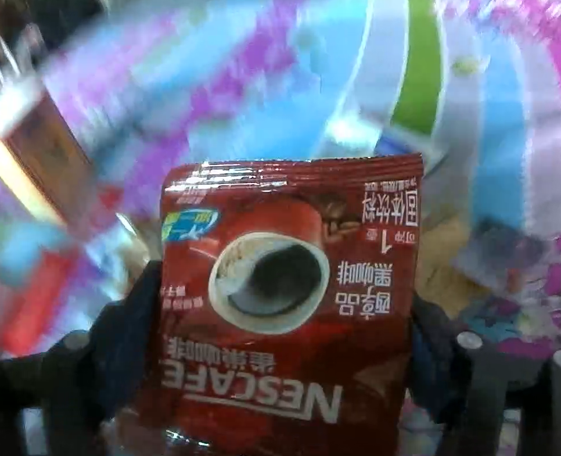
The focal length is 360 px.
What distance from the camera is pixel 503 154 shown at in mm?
245

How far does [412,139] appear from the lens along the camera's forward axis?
0.268 meters

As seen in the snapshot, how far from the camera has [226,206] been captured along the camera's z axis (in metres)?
0.104

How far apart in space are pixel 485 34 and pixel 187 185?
1.426ft

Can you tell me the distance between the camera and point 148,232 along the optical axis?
10.67 inches

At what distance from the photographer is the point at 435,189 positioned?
248mm

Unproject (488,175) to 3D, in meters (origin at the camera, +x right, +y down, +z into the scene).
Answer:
(0.161, -0.036, 0.240)

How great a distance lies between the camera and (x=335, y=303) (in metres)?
0.091

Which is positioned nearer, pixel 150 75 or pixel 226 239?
pixel 226 239

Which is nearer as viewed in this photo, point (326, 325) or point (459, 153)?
point (326, 325)

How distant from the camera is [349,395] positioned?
8.4 cm

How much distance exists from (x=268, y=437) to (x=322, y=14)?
0.554 metres

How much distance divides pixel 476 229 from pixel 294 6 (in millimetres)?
508

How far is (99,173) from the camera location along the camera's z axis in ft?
1.207

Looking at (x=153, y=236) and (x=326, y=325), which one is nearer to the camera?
(x=326, y=325)

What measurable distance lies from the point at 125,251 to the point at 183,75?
0.318 meters

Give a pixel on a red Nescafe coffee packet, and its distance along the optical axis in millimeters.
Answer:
[285,313], 92 millimeters

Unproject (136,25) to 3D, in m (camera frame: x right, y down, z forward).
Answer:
(-0.376, -0.517, 0.763)
